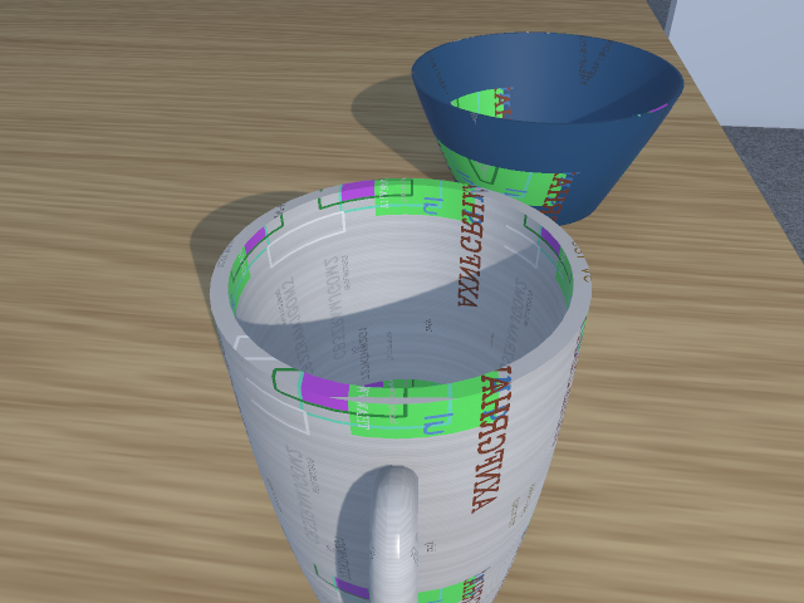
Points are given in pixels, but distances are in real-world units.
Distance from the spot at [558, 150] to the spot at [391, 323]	17.3 centimeters
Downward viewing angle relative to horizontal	38°
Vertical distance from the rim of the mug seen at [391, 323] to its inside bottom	12.1 centimeters
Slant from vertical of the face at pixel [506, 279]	1°
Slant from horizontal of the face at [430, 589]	84°
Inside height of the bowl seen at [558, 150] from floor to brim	8.0 centimeters
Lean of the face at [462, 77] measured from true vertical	21°
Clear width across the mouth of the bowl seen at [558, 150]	15.9 centimeters
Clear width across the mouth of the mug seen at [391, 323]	8.6 centimeters
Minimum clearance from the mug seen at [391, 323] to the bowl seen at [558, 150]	15.2 centimeters
